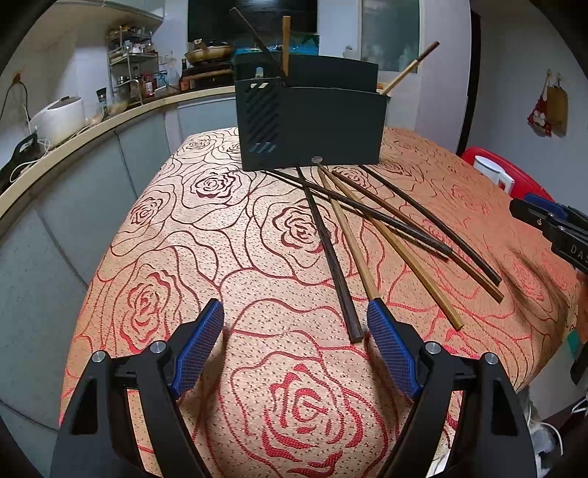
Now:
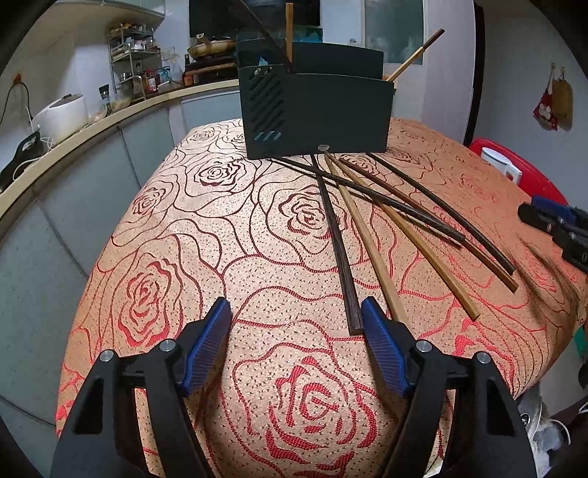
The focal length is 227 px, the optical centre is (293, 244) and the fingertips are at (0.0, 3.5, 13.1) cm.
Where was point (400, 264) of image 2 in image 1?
[387, 277]
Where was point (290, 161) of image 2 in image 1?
[283, 174]
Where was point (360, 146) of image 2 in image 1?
[353, 159]
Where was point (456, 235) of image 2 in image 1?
[443, 248]
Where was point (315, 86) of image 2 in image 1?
[310, 100]
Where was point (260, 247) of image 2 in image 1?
[255, 261]
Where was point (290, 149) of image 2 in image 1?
[284, 160]
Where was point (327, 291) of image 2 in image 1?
[317, 304]
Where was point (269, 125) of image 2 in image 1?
[265, 137]
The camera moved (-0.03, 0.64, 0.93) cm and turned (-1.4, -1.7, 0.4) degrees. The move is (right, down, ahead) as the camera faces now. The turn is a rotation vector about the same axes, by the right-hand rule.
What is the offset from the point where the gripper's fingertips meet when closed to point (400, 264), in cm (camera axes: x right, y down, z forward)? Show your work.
Same point in image 1: (387, 277)
Lens distortion: small
Corrected for the turn = (387, 277) rotated by (1.4, 1.7, -0.4) degrees = (395, 271)
Parallax in y = 271 - 264 = 7 px, too small to triangulate
Depth by eye ≈ 14.8 cm
Right of the camera ≈ 7.6 cm
Down from the camera ≈ 1.4 cm
From the fingertips = (right, down, depth) - fingertips = (7.6, 1.4, 14.8) - (0.0, 3.5, 13.1) = (7.6, -2.1, 1.7) cm
Is that point where the fingertips would close? no
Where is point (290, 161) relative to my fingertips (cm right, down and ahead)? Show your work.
Same point in image 1: (283, 174)
Lens distortion: small
Corrected for the turn = (283, 174) rotated by (1.4, 1.7, -0.4) degrees = (289, 168)
Parallax in y = 168 - 161 = 7 px, too small to triangulate
Depth by eye ≈ 25.9 cm
Right of the camera ≈ -0.4 cm
Down from the camera ≈ -9.8 cm
From the fingertips = (right, down, depth) - fingertips = (-0.4, -9.8, 25.9) - (0.0, 3.5, 13.1) = (-0.4, -13.3, 12.8) cm
Is that point where the fingertips would close? no
